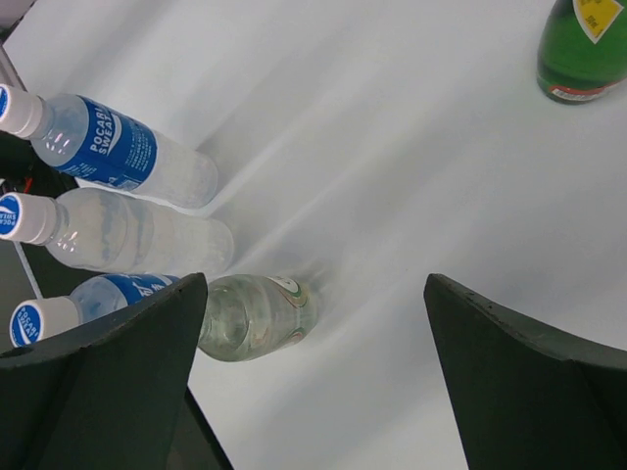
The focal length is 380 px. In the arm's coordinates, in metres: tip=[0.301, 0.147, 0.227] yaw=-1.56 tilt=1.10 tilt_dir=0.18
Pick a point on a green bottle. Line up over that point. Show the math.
Green bottle: at (582, 56)
Spot straight below the gripper: (392, 295)
Offset right in the image ≈ 0.144 m
Offset up in the image ≈ 0.151 m
Image right, in the arm's axes = (cos(yaw), sin(yaw)) = (cos(-1.56), sin(-1.56)) = (0.011, -1.000)
Image up, in the arm's axes = (-sin(yaw), cos(yaw)) = (1.000, 0.011)
Move = offset right × image right + offset up × image up = 0.144 × (0.011, -1.000) + 0.151 × (1.000, 0.011) = (0.153, -0.142) m
Target = tip + move = (0.301, 0.147) + (0.153, -0.142) = (0.454, 0.005) m
Length of the move = √(0.153² + (-0.142)²) = 0.209 m
Lined up to begin with (within 0.02 m)? 0.209 ≥ 0.02, so no
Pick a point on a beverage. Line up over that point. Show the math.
Beverage: at (258, 315)
Spot straight below the gripper: (392, 295)
Offset right in the image ≈ -0.075 m
Offset up in the image ≈ -0.015 m
Image right, in the arm's axes = (cos(yaw), sin(yaw)) = (cos(-1.56), sin(-1.56)) = (0.011, -1.000)
Image up, in the arm's axes = (-sin(yaw), cos(yaw)) = (1.000, 0.011)
Move = offset right × image right + offset up × image up = -0.075 × (0.011, -1.000) + (-0.015) × (1.000, 0.011) = (-0.016, 0.075) m
Target = tip + move = (0.301, 0.147) + (-0.016, 0.075) = (0.285, 0.222) m
Length of the move = √((-0.016)² + 0.075²) = 0.077 m
Lined up to begin with (within 0.02 m)? 0.077 ≥ 0.02, so no
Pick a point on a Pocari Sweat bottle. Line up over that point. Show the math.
Pocari Sweat bottle: at (85, 139)
Spot straight below the gripper: (392, 295)
Offset right in the image ≈ -0.197 m
Offset up in the image ≈ 0.112 m
Image right, in the arm's axes = (cos(yaw), sin(yaw)) = (cos(-1.56), sin(-1.56)) = (0.011, -1.000)
Image up, in the arm's axes = (-sin(yaw), cos(yaw)) = (1.000, 0.011)
Move = offset right × image right + offset up × image up = -0.197 × (0.011, -1.000) + 0.112 × (1.000, 0.011) = (0.110, 0.198) m
Target = tip + move = (0.301, 0.147) + (0.110, 0.198) = (0.411, 0.345) m
Length of the move = √(0.110² + 0.198²) = 0.227 m
Lined up to begin with (within 0.02 m)? 0.227 ≥ 0.02, so no
